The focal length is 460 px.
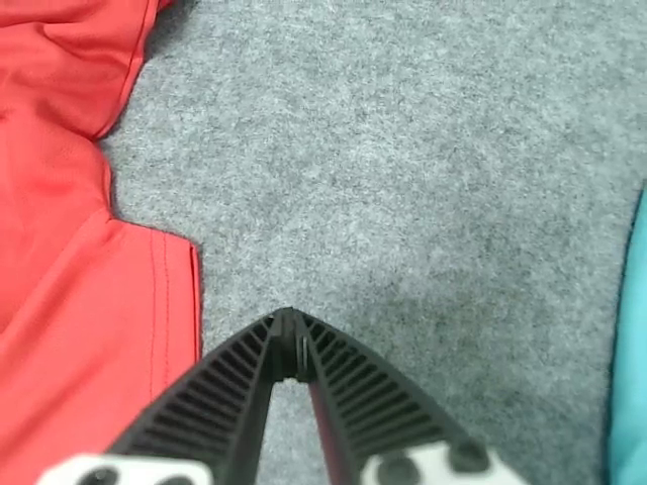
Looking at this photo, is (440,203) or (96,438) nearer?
(96,438)

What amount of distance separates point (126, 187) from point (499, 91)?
7.29 inches

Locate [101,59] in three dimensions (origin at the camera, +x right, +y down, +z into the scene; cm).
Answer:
(-10.3, -8.6, 21.3)

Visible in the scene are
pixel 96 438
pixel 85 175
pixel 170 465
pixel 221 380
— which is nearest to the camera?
pixel 170 465

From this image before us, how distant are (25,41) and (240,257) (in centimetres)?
13.3

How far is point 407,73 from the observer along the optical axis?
231 mm

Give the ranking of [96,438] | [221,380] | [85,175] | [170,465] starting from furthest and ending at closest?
[85,175] > [96,438] > [221,380] > [170,465]

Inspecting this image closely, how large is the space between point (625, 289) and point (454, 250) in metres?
0.073

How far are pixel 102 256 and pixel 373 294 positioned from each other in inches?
4.53

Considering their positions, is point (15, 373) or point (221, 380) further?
point (15, 373)

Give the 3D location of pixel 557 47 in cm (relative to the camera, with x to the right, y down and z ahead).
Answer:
(12.2, -10.2, 23.8)

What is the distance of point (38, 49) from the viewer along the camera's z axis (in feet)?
0.650

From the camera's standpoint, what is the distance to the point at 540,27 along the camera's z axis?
24.3 centimetres

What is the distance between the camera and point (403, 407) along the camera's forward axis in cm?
8.8

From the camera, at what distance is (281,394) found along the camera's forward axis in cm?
18.0

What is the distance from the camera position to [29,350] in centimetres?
18.0

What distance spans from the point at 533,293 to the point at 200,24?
20.9 centimetres

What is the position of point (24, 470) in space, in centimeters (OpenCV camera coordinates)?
(-10.9, 8.3, 16.7)

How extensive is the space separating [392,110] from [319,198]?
0.059 metres

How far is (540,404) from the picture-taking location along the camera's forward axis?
0.594 ft

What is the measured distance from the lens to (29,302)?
185 mm

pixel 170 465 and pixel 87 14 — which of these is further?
pixel 87 14

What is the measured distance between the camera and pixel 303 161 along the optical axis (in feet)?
0.699
